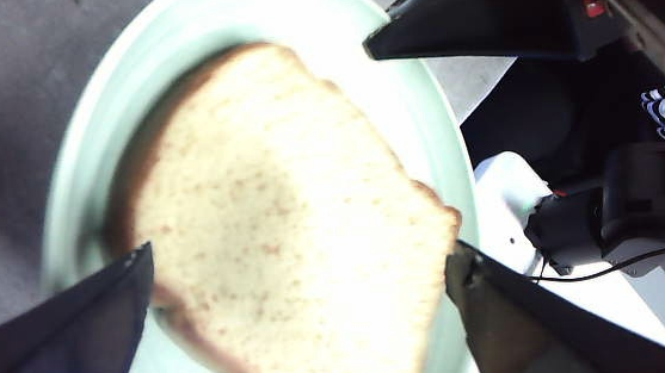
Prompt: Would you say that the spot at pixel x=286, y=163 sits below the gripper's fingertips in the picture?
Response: No.

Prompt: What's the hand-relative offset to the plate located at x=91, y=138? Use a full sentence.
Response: From the current fingertip position, the plate located at x=91, y=138 is reached by moving 55 mm left, 25 mm up and 19 mm forward.

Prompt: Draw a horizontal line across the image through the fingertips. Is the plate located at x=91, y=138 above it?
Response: Yes.

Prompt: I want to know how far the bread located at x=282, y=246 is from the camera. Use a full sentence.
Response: Relative to the camera, the bread located at x=282, y=246 sits at a depth of 164 mm.

